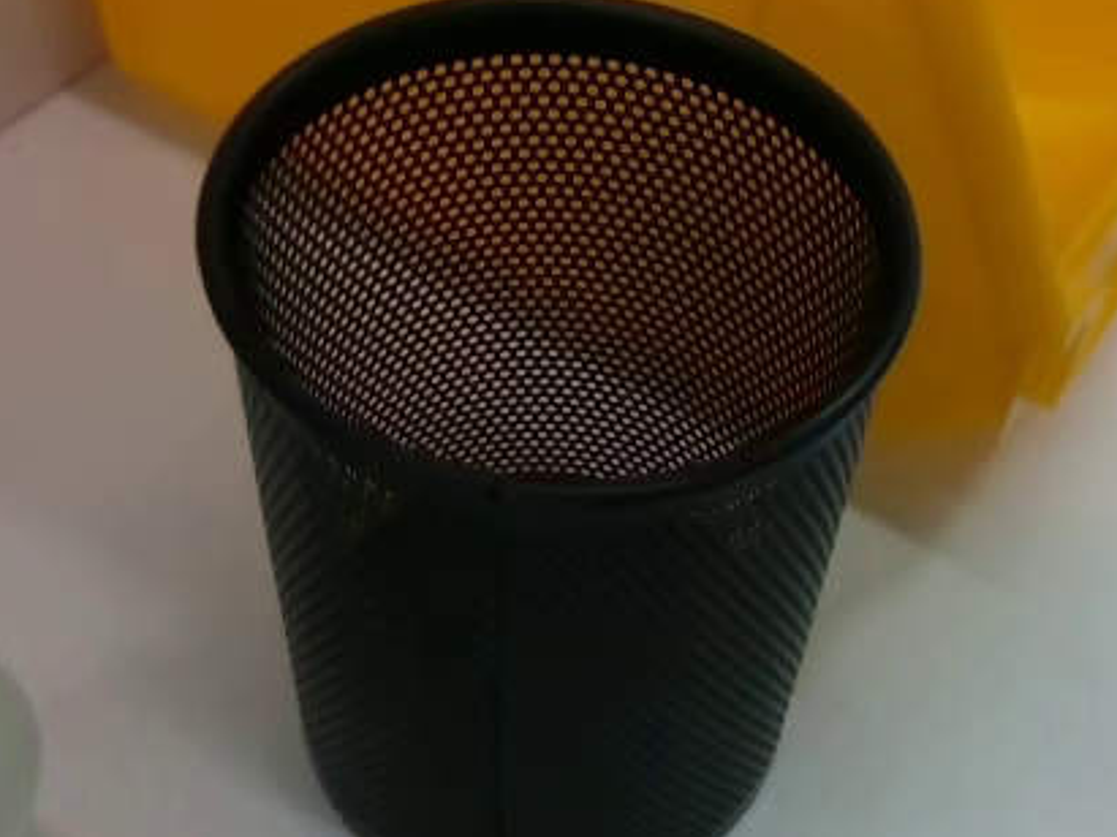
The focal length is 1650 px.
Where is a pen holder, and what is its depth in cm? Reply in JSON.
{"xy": [553, 482], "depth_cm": 17.1}
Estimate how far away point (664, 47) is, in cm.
21.7
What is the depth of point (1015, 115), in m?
0.229
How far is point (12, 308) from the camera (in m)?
0.315
